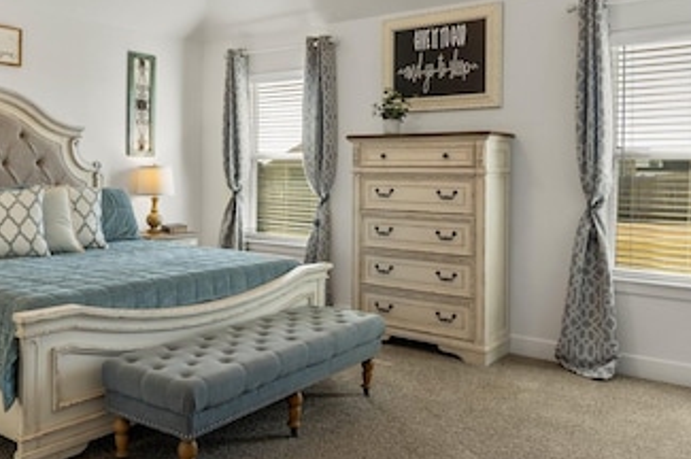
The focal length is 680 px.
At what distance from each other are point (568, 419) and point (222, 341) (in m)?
1.82

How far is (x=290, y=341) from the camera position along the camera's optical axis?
3.18 metres

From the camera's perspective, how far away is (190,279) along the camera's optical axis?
3.31 m

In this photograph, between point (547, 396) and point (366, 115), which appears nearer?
point (547, 396)

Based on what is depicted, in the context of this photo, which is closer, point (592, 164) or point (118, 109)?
point (592, 164)

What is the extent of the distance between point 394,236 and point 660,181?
1.64 metres

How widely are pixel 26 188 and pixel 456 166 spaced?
9.31 ft

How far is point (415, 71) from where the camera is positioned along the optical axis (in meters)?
5.19

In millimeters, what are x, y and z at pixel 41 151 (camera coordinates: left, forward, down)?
(2250, 4693, -569)

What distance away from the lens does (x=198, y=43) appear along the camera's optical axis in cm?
620

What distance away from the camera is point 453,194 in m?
4.59

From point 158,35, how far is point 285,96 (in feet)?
4.18

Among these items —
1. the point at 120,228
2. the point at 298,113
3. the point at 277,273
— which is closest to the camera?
the point at 277,273

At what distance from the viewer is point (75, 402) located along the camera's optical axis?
2.71 m

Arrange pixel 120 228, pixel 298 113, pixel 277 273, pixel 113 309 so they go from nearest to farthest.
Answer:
pixel 113 309, pixel 277 273, pixel 120 228, pixel 298 113

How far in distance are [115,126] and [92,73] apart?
49 cm

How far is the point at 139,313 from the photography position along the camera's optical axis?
2.95 meters

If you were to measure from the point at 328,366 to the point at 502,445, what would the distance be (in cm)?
84

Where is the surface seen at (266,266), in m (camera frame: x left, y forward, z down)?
(0.46, 3.87, 0.21)

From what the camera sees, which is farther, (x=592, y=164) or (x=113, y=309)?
(x=592, y=164)

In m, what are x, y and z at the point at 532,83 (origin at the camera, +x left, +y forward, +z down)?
(-1.22, 4.80, -1.00)

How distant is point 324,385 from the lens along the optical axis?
157 inches

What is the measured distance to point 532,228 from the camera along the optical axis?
4.90 m
